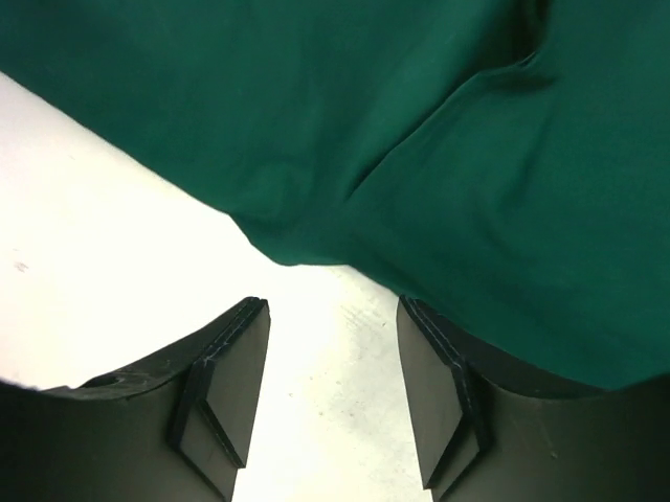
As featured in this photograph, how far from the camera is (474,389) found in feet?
0.229

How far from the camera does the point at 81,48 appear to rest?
0.848 feet

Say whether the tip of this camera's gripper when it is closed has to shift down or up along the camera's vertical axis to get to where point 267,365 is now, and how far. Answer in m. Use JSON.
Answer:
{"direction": "down", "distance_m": 0.058}

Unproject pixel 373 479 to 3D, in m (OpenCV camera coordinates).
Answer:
(0.027, 0.153, 0.273)

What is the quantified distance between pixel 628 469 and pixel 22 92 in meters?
0.350

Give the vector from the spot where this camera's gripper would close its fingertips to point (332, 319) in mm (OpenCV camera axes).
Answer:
(3, 26, 113)

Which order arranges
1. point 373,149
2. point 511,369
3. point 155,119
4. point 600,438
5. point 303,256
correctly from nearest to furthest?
point 600,438 < point 511,369 < point 373,149 < point 303,256 < point 155,119

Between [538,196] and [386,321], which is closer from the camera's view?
[538,196]

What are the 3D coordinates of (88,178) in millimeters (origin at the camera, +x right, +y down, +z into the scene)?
(-161, -47, 270)

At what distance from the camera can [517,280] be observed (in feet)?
0.667

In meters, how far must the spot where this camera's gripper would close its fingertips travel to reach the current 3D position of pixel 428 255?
0.076

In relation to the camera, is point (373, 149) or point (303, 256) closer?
point (373, 149)

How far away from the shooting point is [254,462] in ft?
0.945

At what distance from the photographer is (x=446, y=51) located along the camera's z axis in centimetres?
17.5

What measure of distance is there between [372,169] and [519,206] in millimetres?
74

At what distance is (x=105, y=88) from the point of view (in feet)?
0.848

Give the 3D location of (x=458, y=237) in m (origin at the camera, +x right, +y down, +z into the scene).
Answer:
(0.061, -0.006, 0.199)

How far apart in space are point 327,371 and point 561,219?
0.536 feet

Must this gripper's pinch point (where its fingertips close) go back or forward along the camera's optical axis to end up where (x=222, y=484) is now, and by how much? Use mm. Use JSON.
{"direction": "back", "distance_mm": 54}

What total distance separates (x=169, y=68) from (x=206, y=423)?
0.234 meters

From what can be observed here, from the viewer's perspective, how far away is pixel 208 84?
9.66 inches

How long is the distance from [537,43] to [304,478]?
286 millimetres

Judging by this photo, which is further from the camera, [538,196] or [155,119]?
[155,119]

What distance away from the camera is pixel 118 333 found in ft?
0.921

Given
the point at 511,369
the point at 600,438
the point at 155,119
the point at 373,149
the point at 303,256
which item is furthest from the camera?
the point at 155,119

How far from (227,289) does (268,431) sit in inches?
3.97

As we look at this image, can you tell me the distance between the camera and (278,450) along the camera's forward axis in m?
0.278
